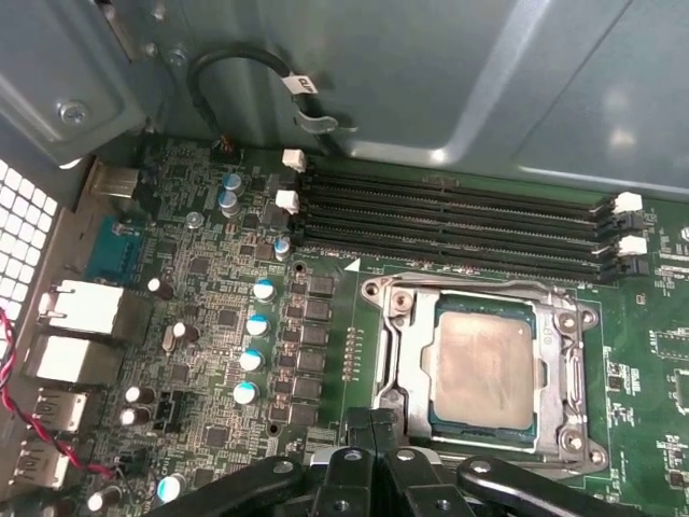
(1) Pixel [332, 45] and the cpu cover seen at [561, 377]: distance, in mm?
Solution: roughly 153 millimetres
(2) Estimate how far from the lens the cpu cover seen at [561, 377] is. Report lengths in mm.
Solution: 169 millimetres from the camera.
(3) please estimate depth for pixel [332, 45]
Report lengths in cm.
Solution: Around 14.8 centimetres.
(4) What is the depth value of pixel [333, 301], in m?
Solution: 0.181 metres or so.
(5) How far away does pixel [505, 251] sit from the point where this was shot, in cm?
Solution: The camera is 19.2 centimetres from pixel [505, 251].
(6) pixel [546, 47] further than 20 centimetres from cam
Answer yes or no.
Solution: no
